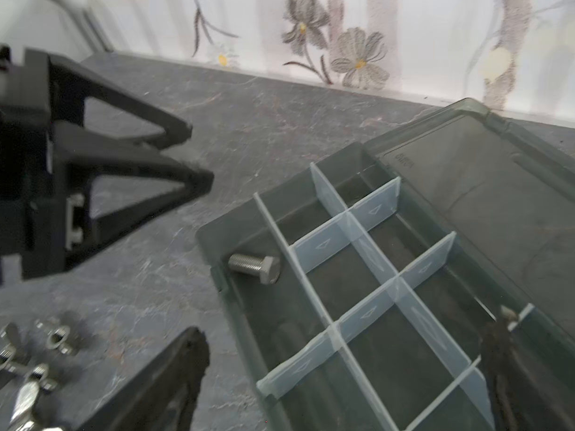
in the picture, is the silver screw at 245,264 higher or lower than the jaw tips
higher

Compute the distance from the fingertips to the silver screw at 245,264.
0.240 m

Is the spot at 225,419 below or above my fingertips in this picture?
below

